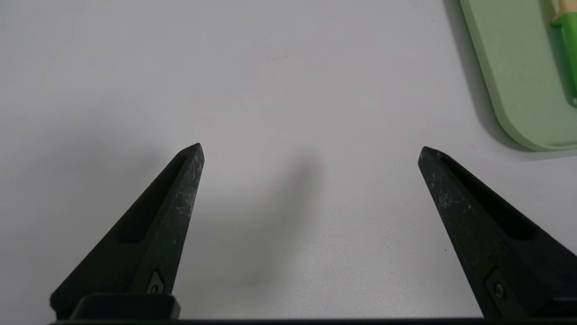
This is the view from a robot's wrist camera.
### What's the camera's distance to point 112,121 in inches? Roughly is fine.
Close to 7 in.

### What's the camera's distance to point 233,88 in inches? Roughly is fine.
Close to 8 in.

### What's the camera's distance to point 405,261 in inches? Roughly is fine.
Close to 7 in.

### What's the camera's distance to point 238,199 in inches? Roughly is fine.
Close to 7 in.

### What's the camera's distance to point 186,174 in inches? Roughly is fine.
Close to 4 in.

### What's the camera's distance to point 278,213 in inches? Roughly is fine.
Close to 7 in.

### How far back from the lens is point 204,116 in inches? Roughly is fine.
8 in from the camera.

